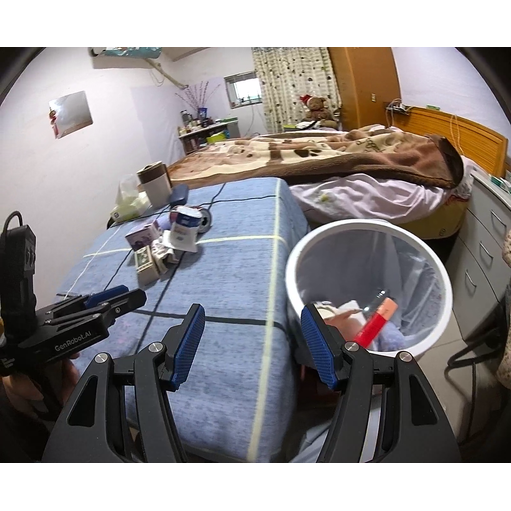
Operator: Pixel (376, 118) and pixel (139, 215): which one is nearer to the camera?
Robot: pixel (139, 215)
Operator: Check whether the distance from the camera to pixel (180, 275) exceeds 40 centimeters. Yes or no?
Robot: No
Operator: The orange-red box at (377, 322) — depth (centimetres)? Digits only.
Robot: 16
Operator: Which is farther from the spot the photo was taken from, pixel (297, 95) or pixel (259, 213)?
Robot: pixel (297, 95)
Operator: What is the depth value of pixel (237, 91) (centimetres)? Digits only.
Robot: 201
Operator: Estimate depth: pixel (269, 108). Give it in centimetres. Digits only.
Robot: 203
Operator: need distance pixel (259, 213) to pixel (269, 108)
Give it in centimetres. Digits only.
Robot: 253
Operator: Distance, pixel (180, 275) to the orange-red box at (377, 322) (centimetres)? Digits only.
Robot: 27
